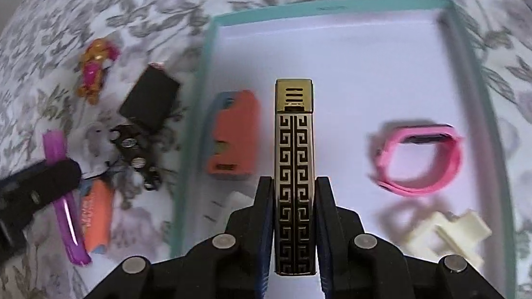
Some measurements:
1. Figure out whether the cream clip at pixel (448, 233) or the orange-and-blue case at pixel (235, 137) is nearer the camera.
The cream clip.
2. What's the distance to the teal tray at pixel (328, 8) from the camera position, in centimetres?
25.7 cm.
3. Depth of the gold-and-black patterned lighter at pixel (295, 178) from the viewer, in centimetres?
11.0 cm.
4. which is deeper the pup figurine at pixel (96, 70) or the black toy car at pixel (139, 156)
The pup figurine.
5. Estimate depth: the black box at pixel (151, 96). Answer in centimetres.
23.9 cm.
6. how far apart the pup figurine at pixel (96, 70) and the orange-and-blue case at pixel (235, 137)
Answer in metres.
0.202 m.
